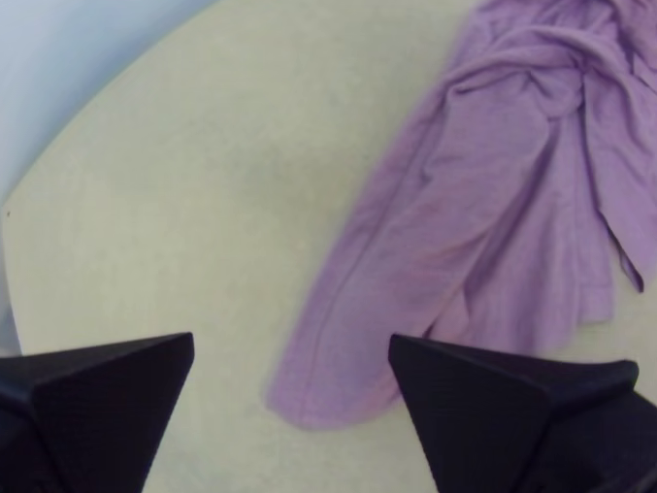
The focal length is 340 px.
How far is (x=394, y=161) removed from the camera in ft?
0.684

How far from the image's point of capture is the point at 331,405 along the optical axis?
186 millimetres

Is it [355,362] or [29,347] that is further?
[29,347]

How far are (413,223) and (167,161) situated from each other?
19.3 centimetres

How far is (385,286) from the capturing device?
0.195 metres

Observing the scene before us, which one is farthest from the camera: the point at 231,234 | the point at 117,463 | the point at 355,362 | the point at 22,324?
the point at 22,324

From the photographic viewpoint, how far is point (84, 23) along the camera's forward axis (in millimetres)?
223

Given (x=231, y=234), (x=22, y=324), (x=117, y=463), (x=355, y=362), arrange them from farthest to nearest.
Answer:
(x=22, y=324) → (x=231, y=234) → (x=355, y=362) → (x=117, y=463)

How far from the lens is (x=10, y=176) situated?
0.289m

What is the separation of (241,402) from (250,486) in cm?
6.5

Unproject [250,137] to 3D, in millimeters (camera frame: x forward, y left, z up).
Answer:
(231, 55, 80)

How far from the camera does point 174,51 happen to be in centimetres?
27.0

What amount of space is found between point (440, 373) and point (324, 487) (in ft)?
0.523

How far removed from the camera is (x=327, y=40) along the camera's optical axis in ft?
0.780

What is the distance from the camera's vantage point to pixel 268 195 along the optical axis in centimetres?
22.0

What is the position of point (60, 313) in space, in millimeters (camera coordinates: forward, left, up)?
(237, 251, -63)

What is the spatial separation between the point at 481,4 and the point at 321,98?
0.186 metres

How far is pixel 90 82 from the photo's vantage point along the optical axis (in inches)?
11.29

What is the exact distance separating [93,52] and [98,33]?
1.00 inches

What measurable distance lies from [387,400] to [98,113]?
37.8 cm

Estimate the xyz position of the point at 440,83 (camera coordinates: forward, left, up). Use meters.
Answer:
(0.209, -0.082, 0.115)

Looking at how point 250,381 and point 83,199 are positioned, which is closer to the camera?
point 250,381

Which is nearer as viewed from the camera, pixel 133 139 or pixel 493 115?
pixel 493 115
